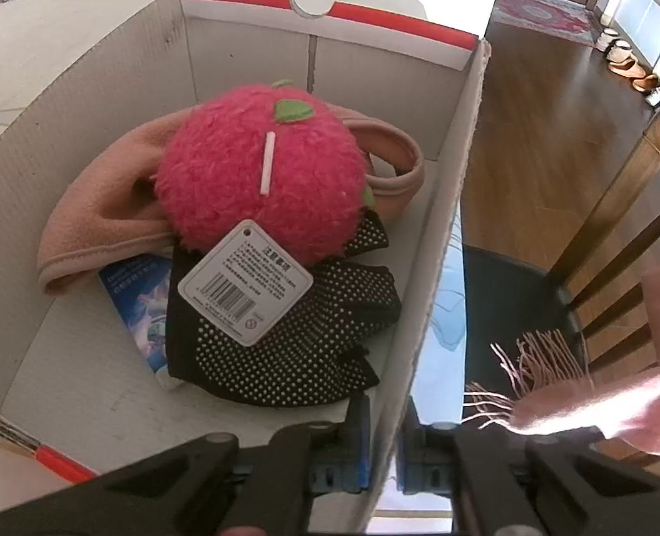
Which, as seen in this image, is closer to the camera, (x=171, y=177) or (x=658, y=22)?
(x=171, y=177)

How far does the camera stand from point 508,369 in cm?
56.8

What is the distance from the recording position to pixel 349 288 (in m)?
0.225

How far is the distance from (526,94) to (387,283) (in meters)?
1.799

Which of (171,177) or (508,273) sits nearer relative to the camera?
(171,177)

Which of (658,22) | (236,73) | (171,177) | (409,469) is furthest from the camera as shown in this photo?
(658,22)

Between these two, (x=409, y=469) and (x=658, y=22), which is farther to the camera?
(x=658, y=22)

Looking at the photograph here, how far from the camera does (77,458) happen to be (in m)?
0.198

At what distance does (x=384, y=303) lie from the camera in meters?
0.232

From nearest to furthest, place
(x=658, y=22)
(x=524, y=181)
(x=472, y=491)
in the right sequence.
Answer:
(x=472, y=491), (x=524, y=181), (x=658, y=22)

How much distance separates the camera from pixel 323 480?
92 millimetres

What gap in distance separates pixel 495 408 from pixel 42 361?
1.626 feet

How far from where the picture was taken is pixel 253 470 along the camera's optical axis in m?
0.077

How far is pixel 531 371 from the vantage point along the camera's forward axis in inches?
22.27

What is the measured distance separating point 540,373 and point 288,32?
1.690 ft

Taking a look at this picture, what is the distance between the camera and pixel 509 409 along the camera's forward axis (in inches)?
20.80

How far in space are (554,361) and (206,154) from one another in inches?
21.95

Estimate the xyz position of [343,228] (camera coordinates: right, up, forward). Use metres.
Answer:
(0.005, 0.017, 0.199)

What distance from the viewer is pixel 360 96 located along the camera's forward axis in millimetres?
296

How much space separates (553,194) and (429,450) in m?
1.469

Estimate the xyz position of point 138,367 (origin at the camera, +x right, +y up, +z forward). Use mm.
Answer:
(-102, -50, 227)

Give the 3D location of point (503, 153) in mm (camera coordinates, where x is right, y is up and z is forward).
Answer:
(576, 395, 1463)

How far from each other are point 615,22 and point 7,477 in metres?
3.204
